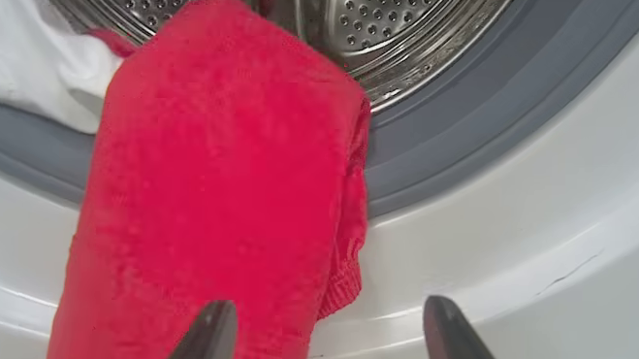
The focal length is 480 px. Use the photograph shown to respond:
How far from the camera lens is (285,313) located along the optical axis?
0.585 ft

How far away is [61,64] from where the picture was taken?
22.4 cm

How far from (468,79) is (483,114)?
0.019 m

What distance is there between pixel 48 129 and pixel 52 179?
2.6 cm

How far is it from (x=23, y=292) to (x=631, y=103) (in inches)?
11.39

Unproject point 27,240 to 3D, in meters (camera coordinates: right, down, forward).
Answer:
(-0.136, 0.028, 0.219)

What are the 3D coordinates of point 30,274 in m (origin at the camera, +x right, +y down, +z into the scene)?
(-0.142, 0.047, 0.230)

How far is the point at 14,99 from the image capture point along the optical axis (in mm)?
212

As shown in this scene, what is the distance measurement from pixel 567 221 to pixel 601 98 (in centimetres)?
5.9

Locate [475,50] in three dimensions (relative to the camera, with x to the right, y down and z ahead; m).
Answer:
(0.064, -0.052, 0.202)

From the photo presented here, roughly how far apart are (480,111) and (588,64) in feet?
0.133

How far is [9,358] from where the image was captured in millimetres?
248

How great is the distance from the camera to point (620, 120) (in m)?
0.190

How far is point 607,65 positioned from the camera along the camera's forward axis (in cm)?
17.9

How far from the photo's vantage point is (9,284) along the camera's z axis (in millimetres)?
233

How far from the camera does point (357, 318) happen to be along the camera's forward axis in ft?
0.828

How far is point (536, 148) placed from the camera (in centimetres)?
19.8

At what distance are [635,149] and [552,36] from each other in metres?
0.068
